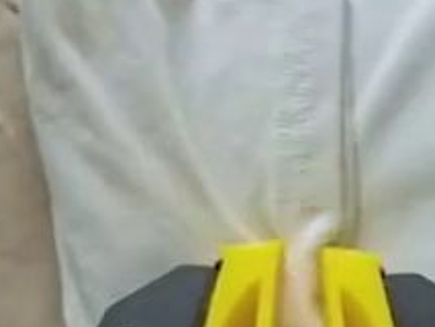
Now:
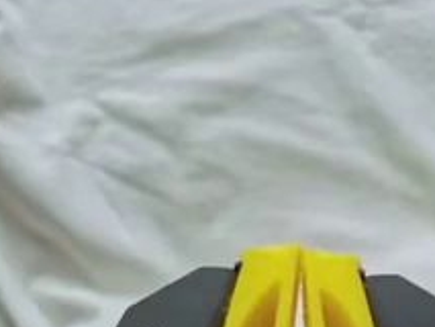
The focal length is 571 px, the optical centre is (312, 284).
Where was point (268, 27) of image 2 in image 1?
out of view
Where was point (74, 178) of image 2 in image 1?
out of view
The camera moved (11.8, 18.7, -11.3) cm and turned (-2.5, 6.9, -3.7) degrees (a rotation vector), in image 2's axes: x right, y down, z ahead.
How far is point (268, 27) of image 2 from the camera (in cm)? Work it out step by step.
In image 1: out of view, so can't triangulate
Depth by eye ≈ 26.3 cm
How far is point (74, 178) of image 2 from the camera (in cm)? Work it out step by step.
In image 1: out of view, so can't triangulate
Depth by eye ≈ 24.9 cm
